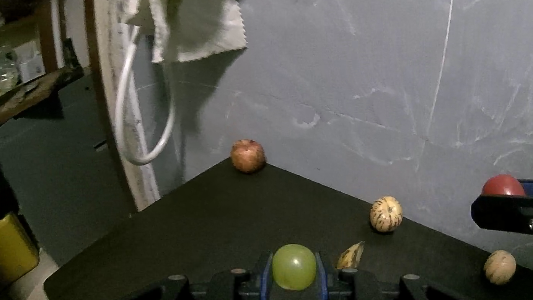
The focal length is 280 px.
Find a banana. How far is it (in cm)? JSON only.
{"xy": [349, 259], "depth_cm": 35.0}
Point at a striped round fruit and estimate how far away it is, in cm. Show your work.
Position in the image: (385, 214)
Edges: (386, 196), (386, 232)
Apparent span = 232 - 196 = 36 px
True span: about 5.5 cm
Depth = focal length * true span / apparent span = 280 * 5.5 / 36 = 42.8 cm
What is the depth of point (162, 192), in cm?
78.6
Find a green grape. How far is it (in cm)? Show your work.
Position in the image: (294, 264)
Edges: (294, 243), (294, 290)
Apparent span = 290 - 243 = 47 px
True span: about 2.6 cm
Depth = focal length * true span / apparent span = 280 * 2.6 / 47 = 15.5 cm
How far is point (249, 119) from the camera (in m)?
0.557
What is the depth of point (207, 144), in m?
0.671
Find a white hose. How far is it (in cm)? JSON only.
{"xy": [123, 83], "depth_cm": 44.0}
